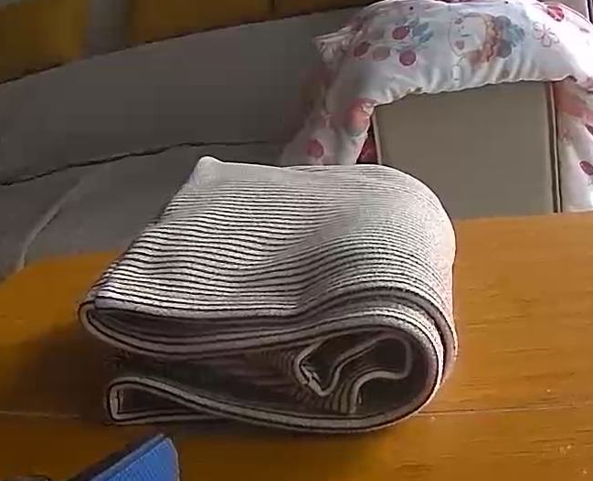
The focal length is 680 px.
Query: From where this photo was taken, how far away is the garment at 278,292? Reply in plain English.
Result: 29.0 cm.
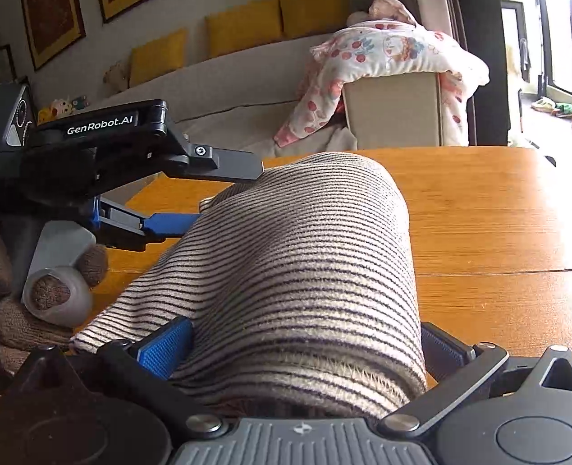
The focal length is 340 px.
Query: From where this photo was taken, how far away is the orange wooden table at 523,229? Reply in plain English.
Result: 22.7 cm.
